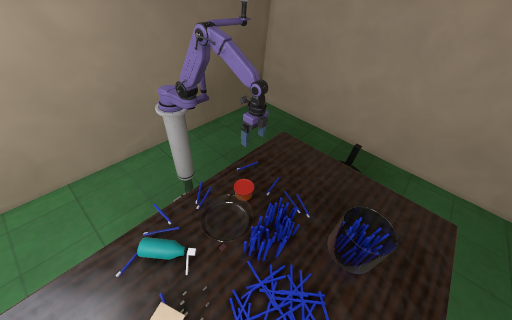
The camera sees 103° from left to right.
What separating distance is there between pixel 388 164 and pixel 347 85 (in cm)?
105.4

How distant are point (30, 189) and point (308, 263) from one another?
7.192ft

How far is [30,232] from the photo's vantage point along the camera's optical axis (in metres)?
1.50

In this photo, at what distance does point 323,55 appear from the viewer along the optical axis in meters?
2.39

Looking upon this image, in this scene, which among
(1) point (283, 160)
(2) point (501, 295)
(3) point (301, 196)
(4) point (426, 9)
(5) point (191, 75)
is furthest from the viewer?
(4) point (426, 9)

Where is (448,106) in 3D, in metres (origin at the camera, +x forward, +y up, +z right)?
(1.866, 0.489, 1.761)

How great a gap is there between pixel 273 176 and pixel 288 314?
0.61m

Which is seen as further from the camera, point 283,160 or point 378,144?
point 378,144

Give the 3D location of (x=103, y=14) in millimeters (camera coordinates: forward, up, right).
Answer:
(1441, 1027, -1077)

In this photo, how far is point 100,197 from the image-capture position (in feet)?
5.77

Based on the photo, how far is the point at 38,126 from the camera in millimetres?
1483

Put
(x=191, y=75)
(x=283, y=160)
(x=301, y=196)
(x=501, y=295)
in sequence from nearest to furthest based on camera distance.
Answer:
(x=191, y=75), (x=301, y=196), (x=283, y=160), (x=501, y=295)

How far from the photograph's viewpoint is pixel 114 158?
6.657ft

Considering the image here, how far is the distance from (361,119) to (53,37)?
281.9 centimetres

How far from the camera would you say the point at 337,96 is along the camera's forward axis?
250.1cm

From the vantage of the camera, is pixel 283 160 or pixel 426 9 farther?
pixel 426 9

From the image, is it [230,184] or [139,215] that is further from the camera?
[139,215]

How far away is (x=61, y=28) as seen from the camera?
1325mm

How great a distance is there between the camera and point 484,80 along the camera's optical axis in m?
1.65

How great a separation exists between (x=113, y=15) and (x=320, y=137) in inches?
93.78

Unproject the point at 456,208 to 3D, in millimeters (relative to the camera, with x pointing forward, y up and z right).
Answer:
(2020, -480, 1985)

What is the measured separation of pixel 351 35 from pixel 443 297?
2273 mm

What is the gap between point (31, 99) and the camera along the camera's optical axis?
138.6 cm
